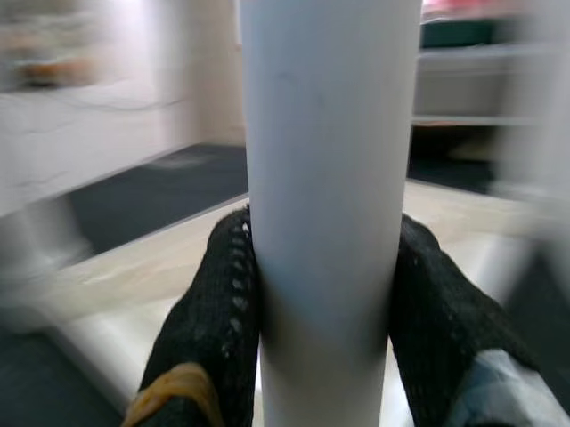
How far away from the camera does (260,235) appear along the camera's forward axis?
7.0cm

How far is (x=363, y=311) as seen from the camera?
0.233 feet

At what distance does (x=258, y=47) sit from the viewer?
6.1 cm

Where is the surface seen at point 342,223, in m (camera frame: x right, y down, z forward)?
(0.010, 0.002, 0.063)

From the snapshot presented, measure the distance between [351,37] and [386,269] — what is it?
0.136 feet

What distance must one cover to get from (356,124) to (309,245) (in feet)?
0.07

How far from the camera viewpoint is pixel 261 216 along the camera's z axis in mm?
69

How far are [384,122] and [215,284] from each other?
40 millimetres

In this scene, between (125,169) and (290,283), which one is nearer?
(290,283)

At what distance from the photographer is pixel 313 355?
0.245 ft

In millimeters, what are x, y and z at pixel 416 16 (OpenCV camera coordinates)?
(21, -31, 58)

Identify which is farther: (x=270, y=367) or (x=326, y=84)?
(x=270, y=367)

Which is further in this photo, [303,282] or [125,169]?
[125,169]

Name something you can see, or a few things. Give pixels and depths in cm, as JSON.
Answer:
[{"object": "leg", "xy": [326, 205], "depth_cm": 6.2}]

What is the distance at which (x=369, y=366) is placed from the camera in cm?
7.8

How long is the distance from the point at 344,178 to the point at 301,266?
18 mm

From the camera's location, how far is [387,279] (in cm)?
7.1

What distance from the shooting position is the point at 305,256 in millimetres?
65
